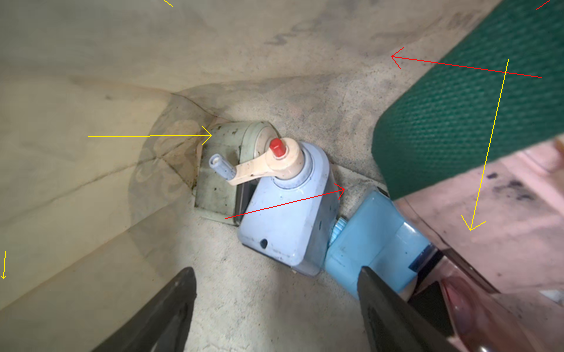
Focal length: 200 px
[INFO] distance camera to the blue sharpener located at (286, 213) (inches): 5.0
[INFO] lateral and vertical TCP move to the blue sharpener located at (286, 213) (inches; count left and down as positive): [-0.2, -0.4]
